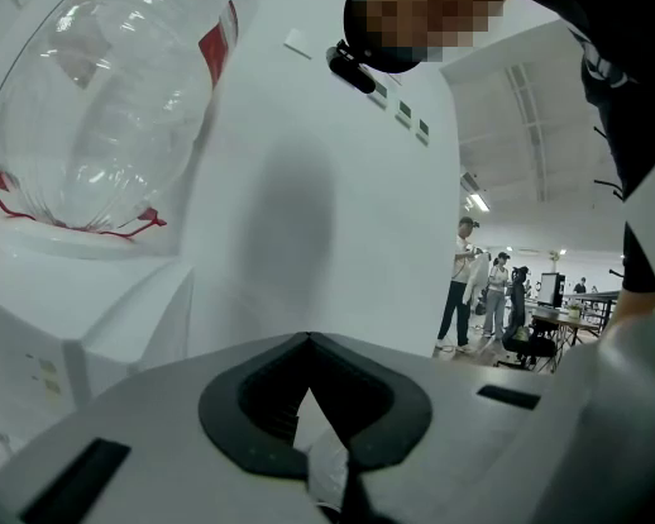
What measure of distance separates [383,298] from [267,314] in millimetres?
353

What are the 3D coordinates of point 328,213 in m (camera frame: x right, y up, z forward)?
(0.002, 0.113, 0.433)

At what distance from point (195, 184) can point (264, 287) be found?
241 millimetres

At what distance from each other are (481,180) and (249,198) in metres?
5.564

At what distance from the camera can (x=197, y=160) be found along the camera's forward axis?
267 mm

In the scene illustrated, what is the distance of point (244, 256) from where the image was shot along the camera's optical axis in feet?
1.129

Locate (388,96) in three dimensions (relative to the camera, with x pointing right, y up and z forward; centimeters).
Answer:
(22.4, 55.0, 50.0)

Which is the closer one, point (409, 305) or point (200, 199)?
point (200, 199)

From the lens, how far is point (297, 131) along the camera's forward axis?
36.1cm

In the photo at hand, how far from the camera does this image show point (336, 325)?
1.611 ft

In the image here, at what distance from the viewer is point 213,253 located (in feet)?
1.020

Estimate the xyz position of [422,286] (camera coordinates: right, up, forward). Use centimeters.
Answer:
(36.5, -9.8, 70.1)

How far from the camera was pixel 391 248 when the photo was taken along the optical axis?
56.9cm

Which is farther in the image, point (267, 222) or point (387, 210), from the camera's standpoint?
point (387, 210)

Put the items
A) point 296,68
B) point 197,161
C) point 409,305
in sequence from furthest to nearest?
point 409,305, point 296,68, point 197,161

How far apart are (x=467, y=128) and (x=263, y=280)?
3990 millimetres

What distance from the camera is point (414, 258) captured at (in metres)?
0.642

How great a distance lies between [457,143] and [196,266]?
124.0 centimetres

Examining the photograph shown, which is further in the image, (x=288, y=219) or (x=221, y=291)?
(x=288, y=219)

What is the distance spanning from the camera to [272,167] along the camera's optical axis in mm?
347

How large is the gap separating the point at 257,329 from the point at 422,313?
63.7 centimetres

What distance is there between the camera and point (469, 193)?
3.731 meters

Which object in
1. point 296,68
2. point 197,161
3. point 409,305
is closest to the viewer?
point 197,161
